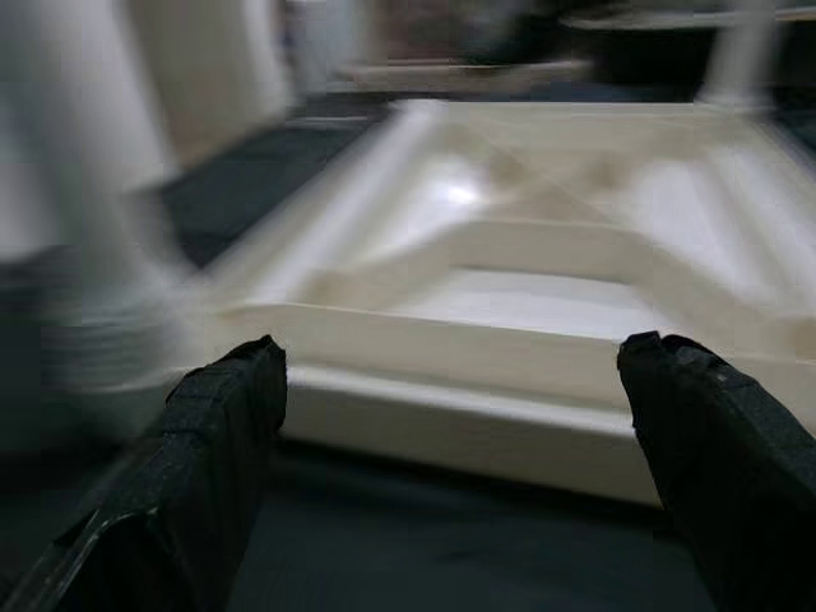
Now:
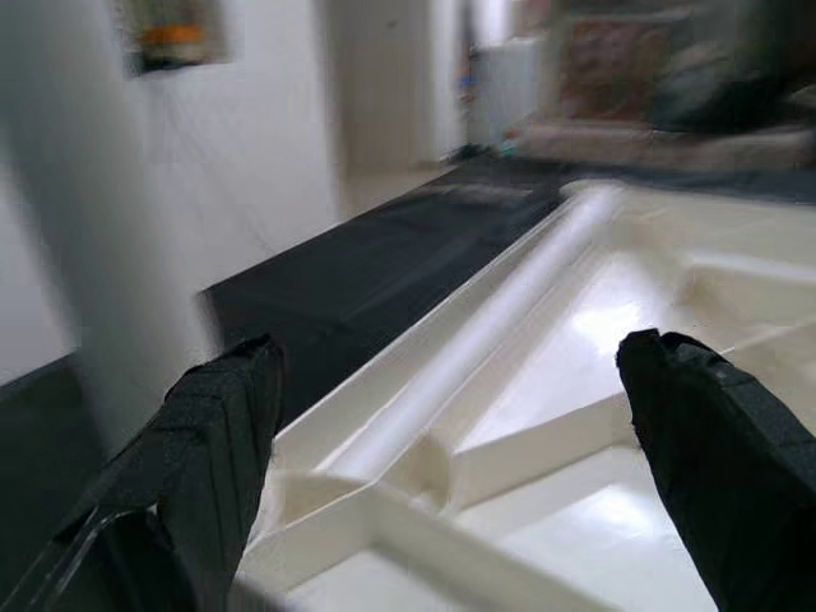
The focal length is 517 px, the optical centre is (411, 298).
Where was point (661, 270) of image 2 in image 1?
[478, 153]
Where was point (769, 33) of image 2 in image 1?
out of view
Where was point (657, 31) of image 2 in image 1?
out of view
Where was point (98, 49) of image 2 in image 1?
out of view
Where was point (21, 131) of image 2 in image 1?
out of view
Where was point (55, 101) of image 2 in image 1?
out of view
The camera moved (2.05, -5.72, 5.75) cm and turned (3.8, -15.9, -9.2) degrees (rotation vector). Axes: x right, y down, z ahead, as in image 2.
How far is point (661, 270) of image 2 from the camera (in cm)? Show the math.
Match in image 1: (478, 153)
Lens distortion: small
Without the rotation = (478, 153) rotated by (-3.8, 15.9, 9.2) degrees = (652, 204)
Disparity in y = 204 − 270 = -66 px
Pixels from centre = 204 − 298 = -94 px
Depth = (focal length × move down − pixels from centre × move ahead) / disparity = (517 × (-5.72) − (-94) × 5.75) / (-66) = (-2957.24 − (-540.5)) / (-66) = -2416.74 / (-66) = 36.6 cm
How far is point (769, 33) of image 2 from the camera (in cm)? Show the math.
Match in image 1: out of view, so can't triangulate
Estimated depth ≈ 88.7 cm
